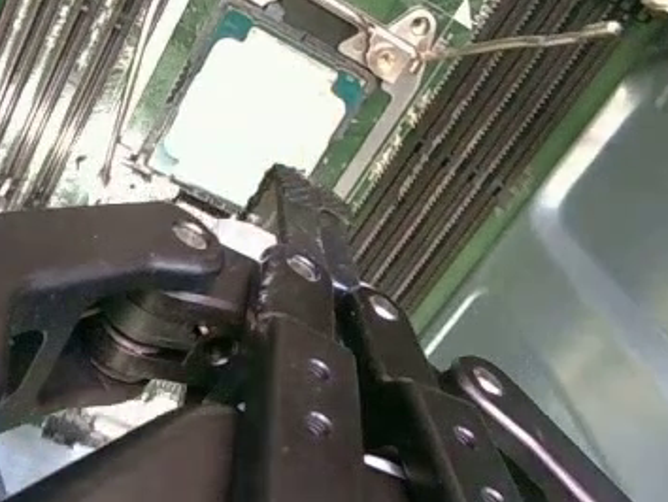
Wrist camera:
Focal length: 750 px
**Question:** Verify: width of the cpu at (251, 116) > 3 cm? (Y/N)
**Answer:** Y

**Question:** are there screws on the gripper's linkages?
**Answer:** yes, there are

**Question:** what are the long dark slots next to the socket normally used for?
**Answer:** they're normally used to hold memory modules.

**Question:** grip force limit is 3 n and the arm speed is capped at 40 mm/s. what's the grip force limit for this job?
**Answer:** the grip force limit is 3 n.

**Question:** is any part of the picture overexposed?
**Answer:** yes, the square in the socket is blown out to almost pure white.

